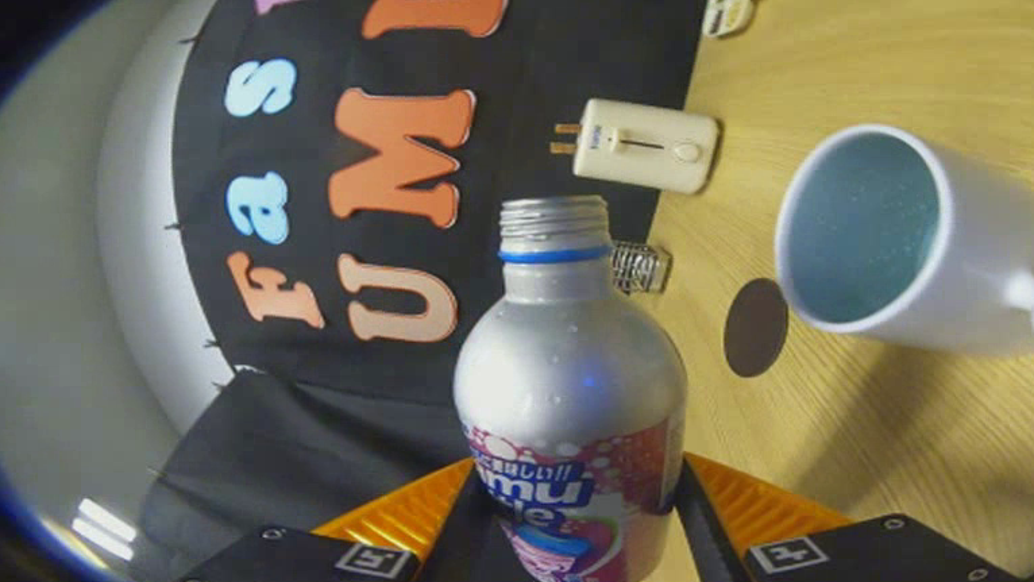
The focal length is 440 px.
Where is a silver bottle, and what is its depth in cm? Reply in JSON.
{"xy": [570, 399], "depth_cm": 9.9}
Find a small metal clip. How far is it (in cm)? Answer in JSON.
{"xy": [641, 268], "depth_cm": 64.2}
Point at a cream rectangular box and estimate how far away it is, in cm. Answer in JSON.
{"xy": [647, 146], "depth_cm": 46.9}
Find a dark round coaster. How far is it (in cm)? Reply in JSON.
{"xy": [756, 327], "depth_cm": 35.3}
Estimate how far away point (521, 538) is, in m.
0.123
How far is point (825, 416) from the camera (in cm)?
23.8
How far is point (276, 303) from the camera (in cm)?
104.1
